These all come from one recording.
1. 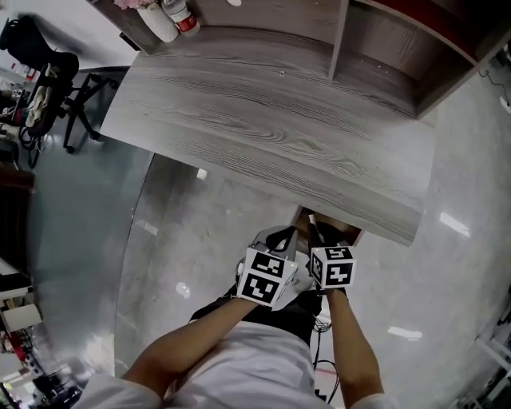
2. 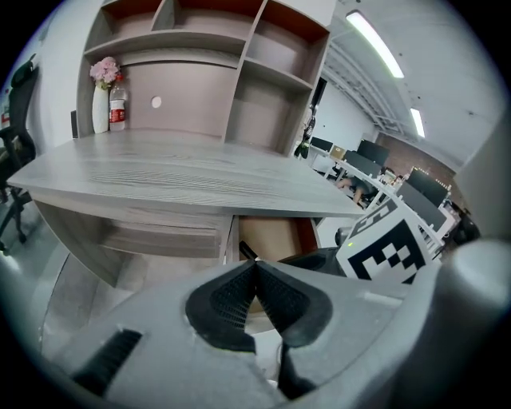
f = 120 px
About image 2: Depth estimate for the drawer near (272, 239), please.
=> It's about 27.3cm away.
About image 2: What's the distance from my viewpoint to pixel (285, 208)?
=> The camera is 15.1cm from pixel (285, 208).
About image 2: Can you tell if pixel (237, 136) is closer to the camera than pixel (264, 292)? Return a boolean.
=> false
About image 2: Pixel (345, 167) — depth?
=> It's 197.3cm away.
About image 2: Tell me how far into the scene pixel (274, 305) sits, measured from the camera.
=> That's 7.6cm.
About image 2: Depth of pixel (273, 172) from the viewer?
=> Approximately 24.3cm.
